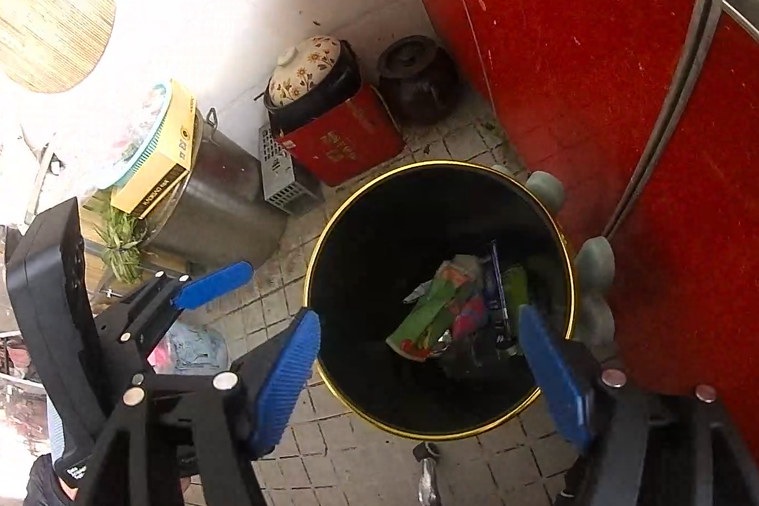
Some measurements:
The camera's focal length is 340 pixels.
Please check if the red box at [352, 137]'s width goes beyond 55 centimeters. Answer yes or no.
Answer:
No
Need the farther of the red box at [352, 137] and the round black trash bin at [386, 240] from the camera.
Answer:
red box
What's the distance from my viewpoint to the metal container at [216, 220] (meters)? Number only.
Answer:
0.749
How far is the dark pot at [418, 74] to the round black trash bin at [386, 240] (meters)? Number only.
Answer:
0.541
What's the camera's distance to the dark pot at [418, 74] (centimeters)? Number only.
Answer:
77.5
